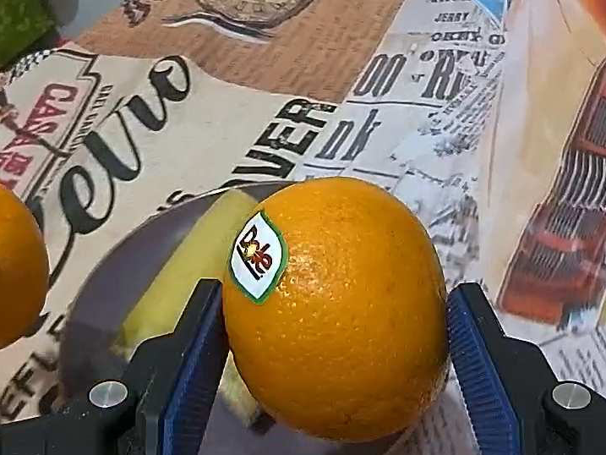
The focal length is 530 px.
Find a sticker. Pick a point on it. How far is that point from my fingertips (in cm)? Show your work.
Where the fingertips would meet: pixel (338, 312), depth ~ 12.9 cm
Sticker: pixel (258, 258), depth ~ 10.0 cm
Forward = object depth - fingertip depth = 10.0 - 12.9 = -2.9 cm
Right of the fingertips ~ -1.6 cm
Down from the fingertips ~ -1.9 cm
Straight-line distance = sqrt(forward**2 + right**2 + down**2) = sqrt((-2.9)**2 + (-1.6)**2 + (-1.9)**2) = 3.8 cm
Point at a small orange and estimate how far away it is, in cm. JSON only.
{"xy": [333, 285], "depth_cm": 9.5}
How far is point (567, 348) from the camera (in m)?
0.219
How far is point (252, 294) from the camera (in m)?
0.098
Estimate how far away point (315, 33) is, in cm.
47.8
